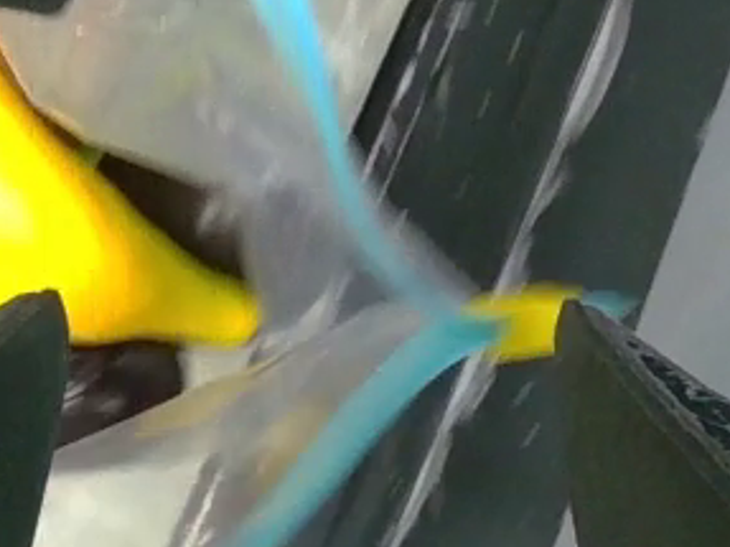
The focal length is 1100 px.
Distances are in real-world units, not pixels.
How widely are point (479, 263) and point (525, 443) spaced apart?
2.60 inches

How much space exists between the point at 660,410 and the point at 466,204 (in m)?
0.293

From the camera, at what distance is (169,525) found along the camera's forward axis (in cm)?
37.1

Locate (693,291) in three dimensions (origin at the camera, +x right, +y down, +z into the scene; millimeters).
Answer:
(122, 6, 413)

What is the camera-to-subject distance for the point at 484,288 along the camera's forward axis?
39.4 cm

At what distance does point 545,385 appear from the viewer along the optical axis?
1.304ft

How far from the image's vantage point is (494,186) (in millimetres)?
395

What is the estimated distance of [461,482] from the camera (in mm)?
391

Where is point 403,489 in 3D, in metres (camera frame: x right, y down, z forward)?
(0.013, 0.074, 0.386)

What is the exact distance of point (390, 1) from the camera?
0.390 m

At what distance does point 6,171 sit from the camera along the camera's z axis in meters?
0.220

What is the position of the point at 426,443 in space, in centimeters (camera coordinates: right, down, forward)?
(2.1, 5.9, 38.9)

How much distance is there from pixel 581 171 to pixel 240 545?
178 mm

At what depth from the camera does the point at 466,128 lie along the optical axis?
1.293ft

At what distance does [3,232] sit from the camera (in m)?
0.221
